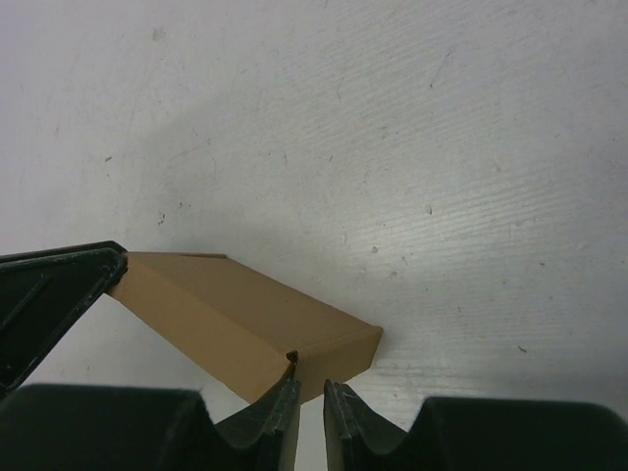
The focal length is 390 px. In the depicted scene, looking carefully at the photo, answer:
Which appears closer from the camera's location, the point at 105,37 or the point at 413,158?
the point at 413,158

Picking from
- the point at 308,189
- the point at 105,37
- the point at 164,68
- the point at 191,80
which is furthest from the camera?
the point at 105,37

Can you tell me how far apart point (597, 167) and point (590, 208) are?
1.8 cm

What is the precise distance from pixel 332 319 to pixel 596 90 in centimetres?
16.1

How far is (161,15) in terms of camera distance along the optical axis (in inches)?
13.30

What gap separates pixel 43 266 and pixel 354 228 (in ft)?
0.541

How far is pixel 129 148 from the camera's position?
35.6 cm

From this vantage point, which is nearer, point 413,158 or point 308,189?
point 413,158

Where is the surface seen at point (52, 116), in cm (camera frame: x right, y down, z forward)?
(-30.4, -13.8, 44.6)

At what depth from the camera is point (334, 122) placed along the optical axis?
23.6cm

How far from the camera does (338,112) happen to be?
0.235m

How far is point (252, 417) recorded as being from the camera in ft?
0.292

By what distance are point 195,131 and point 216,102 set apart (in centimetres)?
3.0

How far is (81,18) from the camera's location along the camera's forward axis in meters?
0.418

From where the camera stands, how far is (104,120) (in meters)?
0.382

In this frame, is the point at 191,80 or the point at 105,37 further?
the point at 105,37

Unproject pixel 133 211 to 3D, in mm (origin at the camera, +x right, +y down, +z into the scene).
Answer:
(-161, -20, 347)

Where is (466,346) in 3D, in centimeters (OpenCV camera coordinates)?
(7.6, 5.6, 18.9)

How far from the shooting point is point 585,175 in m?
0.166

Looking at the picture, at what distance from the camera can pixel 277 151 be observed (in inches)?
10.22

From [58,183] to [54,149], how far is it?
1.66 inches

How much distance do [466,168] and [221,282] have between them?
141 mm

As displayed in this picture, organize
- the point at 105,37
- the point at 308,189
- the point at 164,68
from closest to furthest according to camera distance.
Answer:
the point at 308,189 < the point at 164,68 < the point at 105,37
